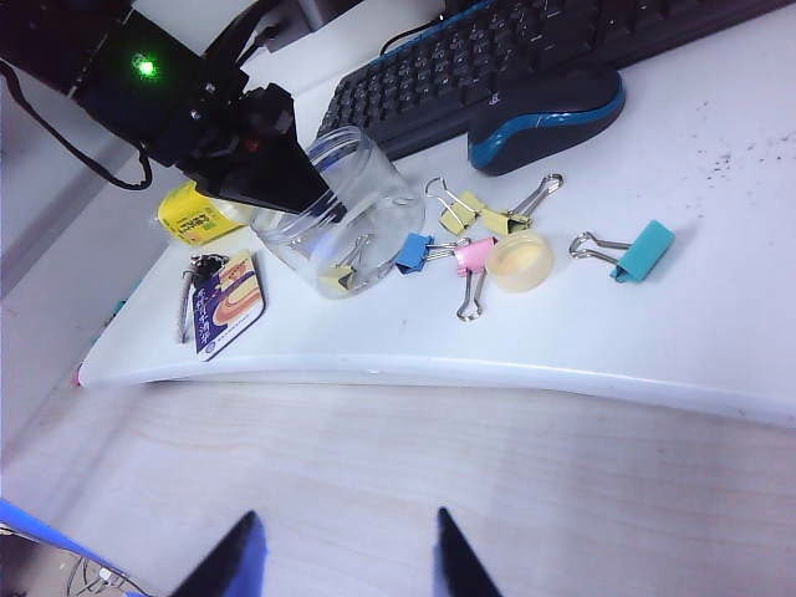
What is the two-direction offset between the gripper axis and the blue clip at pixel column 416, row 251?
In the gripper's frame, pointing the fingers straight at the blue clip at pixel column 416, row 251 calls for a shift of 0.010 m right and 0.077 m down.
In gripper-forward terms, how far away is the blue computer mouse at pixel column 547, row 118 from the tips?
Still 0.265 m.
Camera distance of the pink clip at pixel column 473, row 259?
Roughly 0.311 m.
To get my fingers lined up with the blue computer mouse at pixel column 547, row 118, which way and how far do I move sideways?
Estimate: 0.084 m right.
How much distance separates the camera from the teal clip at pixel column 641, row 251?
About 0.236 m from the camera.
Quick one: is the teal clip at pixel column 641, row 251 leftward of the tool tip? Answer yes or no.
No.
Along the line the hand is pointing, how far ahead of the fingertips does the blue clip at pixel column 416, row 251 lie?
The blue clip at pixel column 416, row 251 is 0.250 m ahead.
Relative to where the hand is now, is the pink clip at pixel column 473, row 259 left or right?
I'd say right.
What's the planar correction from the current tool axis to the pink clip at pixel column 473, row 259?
Move the gripper 0.042 m right and 0.063 m down.
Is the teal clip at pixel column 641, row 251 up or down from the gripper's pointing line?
To aim directly at the teal clip at pixel column 641, row 251, the end effector must shift, in its own frame, down.
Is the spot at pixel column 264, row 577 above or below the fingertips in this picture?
The spot at pixel column 264, row 577 appears below the fingertips in the picture.
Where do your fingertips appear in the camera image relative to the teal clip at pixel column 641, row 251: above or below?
The fingertips appear below the teal clip at pixel column 641, row 251 in the camera image.
